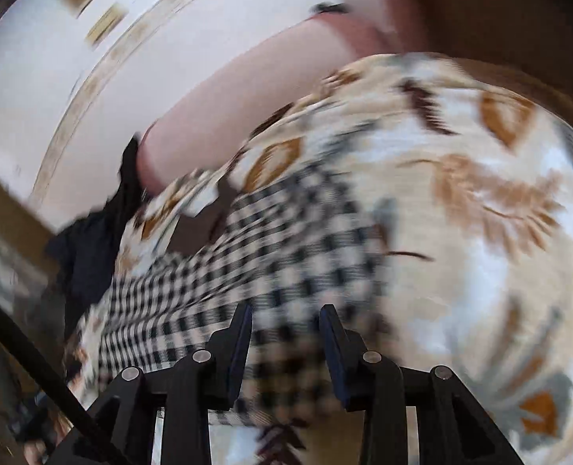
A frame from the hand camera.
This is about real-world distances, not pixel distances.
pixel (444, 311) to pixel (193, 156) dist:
660 millimetres
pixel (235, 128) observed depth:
580 millimetres
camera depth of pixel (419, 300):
166 millimetres
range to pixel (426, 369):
130 millimetres
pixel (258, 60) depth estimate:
519 millimetres
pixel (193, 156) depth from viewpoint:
615 millimetres
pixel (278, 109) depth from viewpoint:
552 millimetres
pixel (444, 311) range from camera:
149 millimetres
